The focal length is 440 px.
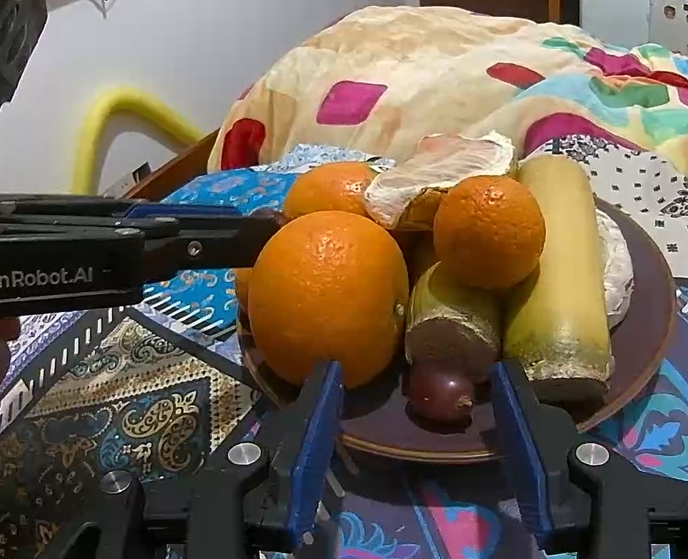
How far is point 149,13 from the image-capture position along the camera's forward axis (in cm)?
111.3

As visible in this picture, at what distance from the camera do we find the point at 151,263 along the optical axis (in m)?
0.117

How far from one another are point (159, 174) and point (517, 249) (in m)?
0.672

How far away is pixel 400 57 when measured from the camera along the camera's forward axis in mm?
627

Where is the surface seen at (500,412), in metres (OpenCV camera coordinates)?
(0.037, 0.033, 0.099)

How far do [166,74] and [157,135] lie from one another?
7.92 inches

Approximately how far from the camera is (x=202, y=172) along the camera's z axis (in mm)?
748

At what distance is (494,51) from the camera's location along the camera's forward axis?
2.040ft

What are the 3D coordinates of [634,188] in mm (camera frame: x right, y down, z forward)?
(235, -75, 298)

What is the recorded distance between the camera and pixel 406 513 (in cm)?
12.7

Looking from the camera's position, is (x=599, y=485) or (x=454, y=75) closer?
(x=599, y=485)

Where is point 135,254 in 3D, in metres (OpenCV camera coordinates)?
(-0.051, -0.006, 0.099)

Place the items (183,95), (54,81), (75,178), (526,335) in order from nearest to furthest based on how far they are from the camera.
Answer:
(526,335) → (54,81) → (75,178) → (183,95)

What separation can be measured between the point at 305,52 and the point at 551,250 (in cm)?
69.4

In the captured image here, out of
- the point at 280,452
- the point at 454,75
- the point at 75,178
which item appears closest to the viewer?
the point at 280,452

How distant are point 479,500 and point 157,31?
4.890 ft

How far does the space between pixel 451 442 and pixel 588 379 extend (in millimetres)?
45

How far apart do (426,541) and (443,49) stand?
0.729 meters

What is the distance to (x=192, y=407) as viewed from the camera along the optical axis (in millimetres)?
182

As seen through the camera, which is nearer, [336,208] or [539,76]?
[336,208]

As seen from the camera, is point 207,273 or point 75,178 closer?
point 207,273

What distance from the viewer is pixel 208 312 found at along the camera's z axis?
0.234 m

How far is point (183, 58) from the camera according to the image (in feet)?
4.214
